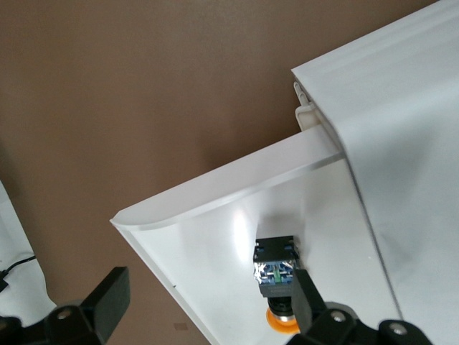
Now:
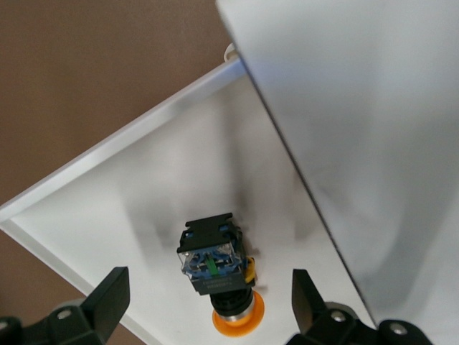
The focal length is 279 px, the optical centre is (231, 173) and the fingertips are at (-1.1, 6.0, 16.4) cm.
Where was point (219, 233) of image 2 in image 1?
[285, 251]
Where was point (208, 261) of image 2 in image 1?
[275, 271]
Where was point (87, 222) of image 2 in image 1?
[181, 232]
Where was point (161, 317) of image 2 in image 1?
[218, 313]
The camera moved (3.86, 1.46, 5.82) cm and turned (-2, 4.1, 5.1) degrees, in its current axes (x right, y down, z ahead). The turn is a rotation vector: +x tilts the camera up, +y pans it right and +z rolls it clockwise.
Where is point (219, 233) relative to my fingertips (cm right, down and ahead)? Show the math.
Same point in image 1: (285, 251)
Lens distortion: small
Without the rotation = (285, 251) rotated by (2, -4.1, -5.1) degrees = (270, 236)
Shift in x = 270 - 219 = 51 px
Pixels from centre = 270 - 231 = 39 px
Depth = (focal length * move right - pixels from centre * move ahead) / shift = (279 * 3.86 - 39 * 5.82) / 51 = (1076.94 - 226.98) / 51 = 849.96 / 51 = 16.7 cm
Right of the camera = (x - centre x) * depth / focal length = (219 - 231) * 16.7 / 279 = -0.7 cm
Down from the camera = (y - centre y) * depth / focal length = (233 - 173) * 16.7 / 279 = 3.6 cm
From the fingertips = (right, down, depth) - fingertips = (-0.7, 3.6, 16.7) - (-1.1, 6.0, 16.4) = (0.4, -2.4, 0.3) cm
Between the fingers? no
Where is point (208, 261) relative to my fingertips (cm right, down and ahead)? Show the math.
Same point in image 1: (275, 271)
Lens distortion: small
Without the rotation = (275, 271) rotated by (2, -4.1, -5.1) degrees = (262, 256)
Shift in x = 262 - 208 = 54 px
Pixels from centre = 262 - 231 = 31 px
Depth = (focal length * move right - pixels from centre * move ahead) / shift = (279 * 3.86 - 31 * 5.82) / 54 = (1076.94 - 180.42) / 54 = 896.52 / 54 = 16.6 cm
Right of the camera = (x - centre x) * depth / focal length = (208 - 231) * 16.6 / 279 = -1.4 cm
Down from the camera = (y - centre y) * depth / focal length = (261 - 173) * 16.6 / 279 = 5.2 cm
From the fingertips = (right, down, depth) - fingertips = (-1.4, 5.2, 16.6) - (-1.1, 6.0, 16.4) = (-0.3, -0.8, 0.2) cm
Between the fingers? yes
